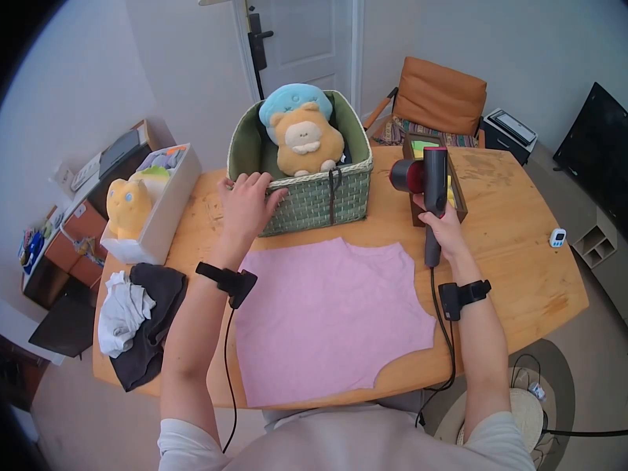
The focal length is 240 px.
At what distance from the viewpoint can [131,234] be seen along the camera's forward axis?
1.609 feet

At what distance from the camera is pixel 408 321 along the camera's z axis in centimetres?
42.5

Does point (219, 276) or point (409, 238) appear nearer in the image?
point (219, 276)

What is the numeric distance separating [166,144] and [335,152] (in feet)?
3.595

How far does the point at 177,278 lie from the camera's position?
52.2cm

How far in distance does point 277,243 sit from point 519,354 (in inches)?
59.27

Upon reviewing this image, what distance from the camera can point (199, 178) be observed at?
74.2cm

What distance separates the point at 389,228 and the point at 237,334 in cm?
42.0

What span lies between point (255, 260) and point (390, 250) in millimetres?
304

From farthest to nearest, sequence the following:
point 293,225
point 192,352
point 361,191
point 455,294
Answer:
point 293,225 > point 361,191 > point 455,294 > point 192,352

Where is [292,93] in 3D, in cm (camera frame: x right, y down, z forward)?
(-7.0, -39.2, 58.2)

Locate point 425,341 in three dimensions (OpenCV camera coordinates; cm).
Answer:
(21.2, 20.7, 39.8)

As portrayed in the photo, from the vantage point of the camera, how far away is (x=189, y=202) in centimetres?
68.3

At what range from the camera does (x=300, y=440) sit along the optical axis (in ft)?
0.998

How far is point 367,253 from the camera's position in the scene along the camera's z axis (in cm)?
51.0

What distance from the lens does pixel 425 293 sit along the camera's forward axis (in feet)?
1.490

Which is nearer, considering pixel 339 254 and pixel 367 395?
pixel 367 395

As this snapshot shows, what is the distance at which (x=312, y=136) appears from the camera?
559 millimetres

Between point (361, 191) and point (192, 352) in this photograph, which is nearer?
point (192, 352)

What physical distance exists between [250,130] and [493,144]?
5.050 feet

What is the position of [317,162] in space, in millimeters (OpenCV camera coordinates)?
(6, -185, 597)

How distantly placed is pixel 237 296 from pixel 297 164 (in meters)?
0.368

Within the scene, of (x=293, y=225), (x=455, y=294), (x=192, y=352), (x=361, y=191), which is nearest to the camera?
(x=192, y=352)
